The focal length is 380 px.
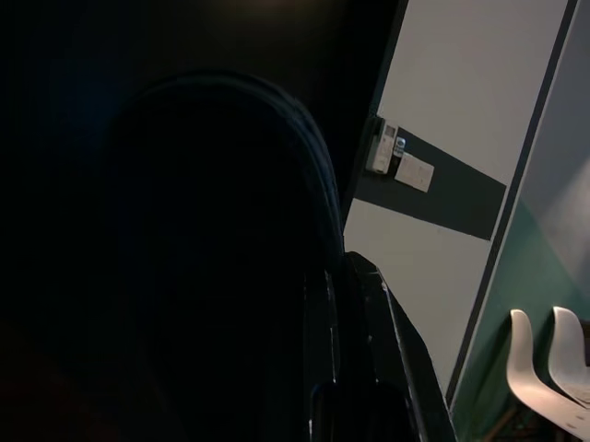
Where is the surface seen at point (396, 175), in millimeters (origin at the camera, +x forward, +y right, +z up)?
(987, 259, 121)

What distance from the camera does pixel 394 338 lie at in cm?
7.0

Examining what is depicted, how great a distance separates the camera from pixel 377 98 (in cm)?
89.8

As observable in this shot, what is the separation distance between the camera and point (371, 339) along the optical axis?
6.9 cm

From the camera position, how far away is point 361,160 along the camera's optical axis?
0.91m

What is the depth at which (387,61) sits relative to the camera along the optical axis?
0.89 m

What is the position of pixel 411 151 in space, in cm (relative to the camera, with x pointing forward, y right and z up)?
(100.4, 30.4, 18.7)

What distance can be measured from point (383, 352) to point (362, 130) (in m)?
0.87

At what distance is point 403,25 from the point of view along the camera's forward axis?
91.5cm

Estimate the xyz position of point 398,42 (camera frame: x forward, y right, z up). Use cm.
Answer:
(91.6, 24.7, 43.9)

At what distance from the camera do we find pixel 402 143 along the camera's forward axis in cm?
97.8

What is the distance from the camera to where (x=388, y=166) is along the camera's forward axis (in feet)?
3.09

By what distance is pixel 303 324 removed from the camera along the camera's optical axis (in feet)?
0.24
